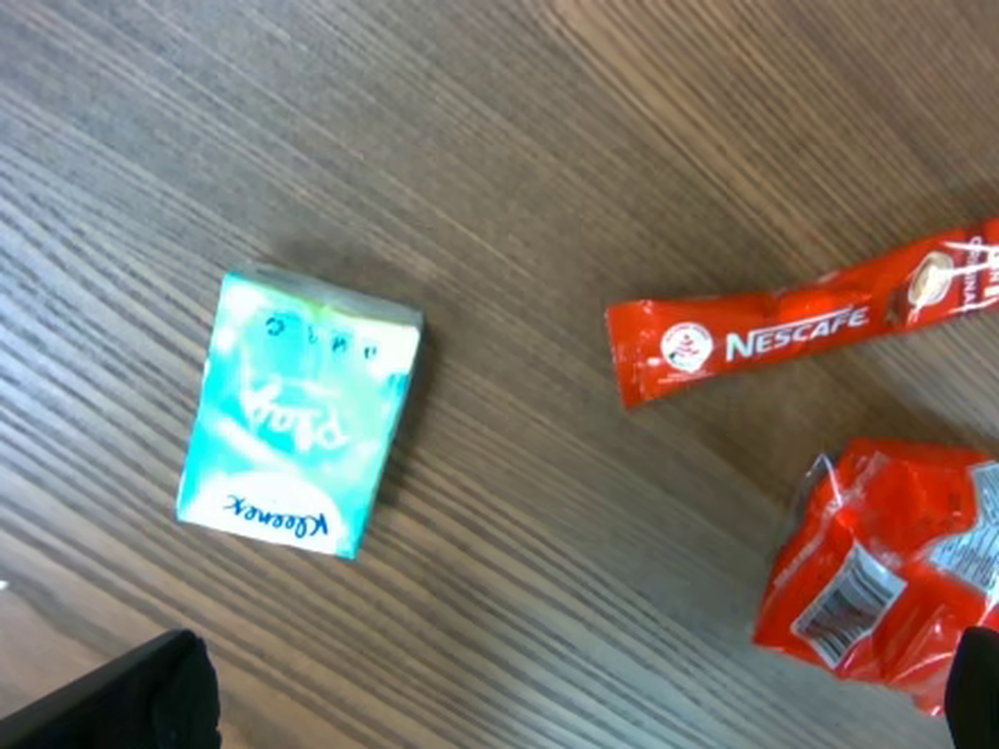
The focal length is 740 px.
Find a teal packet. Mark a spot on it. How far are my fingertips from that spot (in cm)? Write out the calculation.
Where the fingertips would meet: at (575, 671), depth ~ 9.5 cm
Teal packet: at (316, 343), depth ~ 19.0 cm
Ahead = object depth - fingertip depth = 19.0 - 9.5 = 9.5 cm
Right of the fingertips ~ -6.8 cm
Down from the fingertips ~ -5.1 cm
Total distance = sqrt(ahead**2 + right**2 + down**2) = sqrt(9.5**2 + (-6.8)**2 + (-5.1)**2) = 12.7 cm
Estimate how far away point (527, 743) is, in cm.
28.1
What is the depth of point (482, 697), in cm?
27.1
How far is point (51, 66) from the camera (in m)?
0.18
